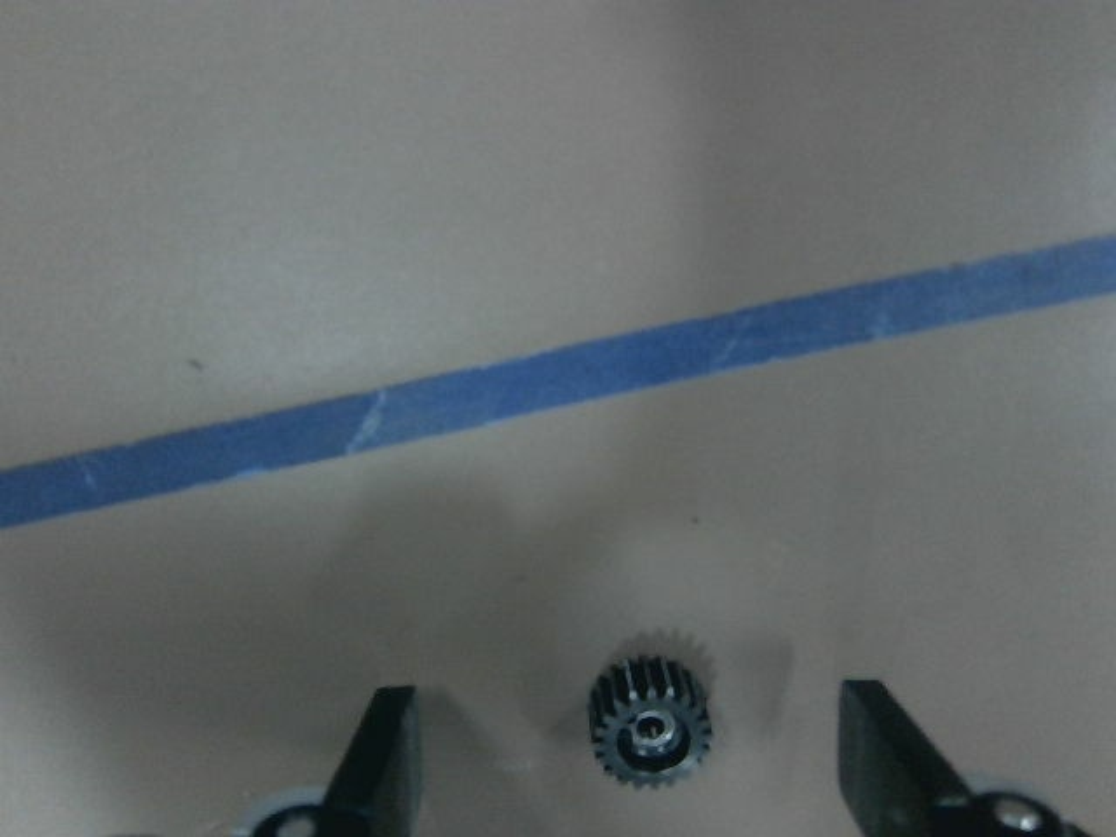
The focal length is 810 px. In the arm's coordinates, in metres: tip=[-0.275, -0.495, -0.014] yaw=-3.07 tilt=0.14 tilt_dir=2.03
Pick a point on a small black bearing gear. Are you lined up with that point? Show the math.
Small black bearing gear: at (649, 715)
Where the gripper would land: (625, 711)
Offset right in the picture ≈ 0.002 m
Offset up in the picture ≈ 0.007 m
Picture right, in the arm's axes = (cos(yaw), sin(yaw)) = (cos(-3.07), sin(-3.07)) = (-0.997, -0.072)
Picture up, in the arm's axes = (-sin(yaw), cos(yaw)) = (0.072, -0.997)
Move = offset right × picture right + offset up × picture up = 0.002 × (-0.997, -0.072) + 0.007 × (0.072, -0.997) = (-0.001, -0.007) m
Goal = tip + move = (-0.275, -0.495) + (-0.001, -0.007) = (-0.276, -0.502) m
Distance to move = √((-0.001)² + (-0.007)²) = 0.007 m
Lined up (within 0.02 m)? 0.007 < 0.02, so yes
